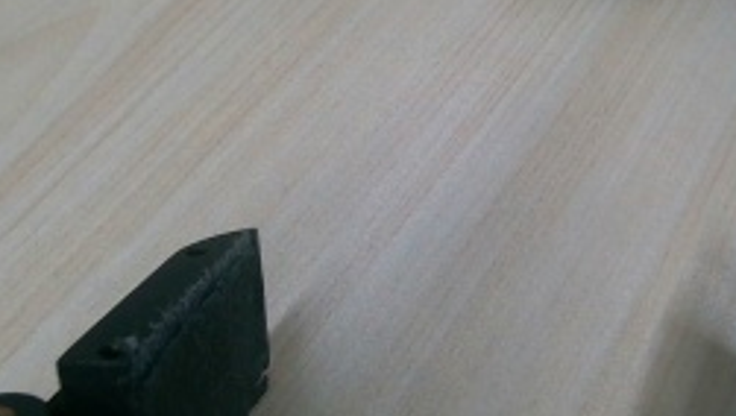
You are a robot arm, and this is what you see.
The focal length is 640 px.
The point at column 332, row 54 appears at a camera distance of 139 mm.
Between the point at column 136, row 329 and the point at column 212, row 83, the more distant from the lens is the point at column 212, row 83.
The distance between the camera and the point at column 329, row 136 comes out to 128 mm.
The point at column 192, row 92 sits 137 mm from the camera.
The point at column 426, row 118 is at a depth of 128 mm.
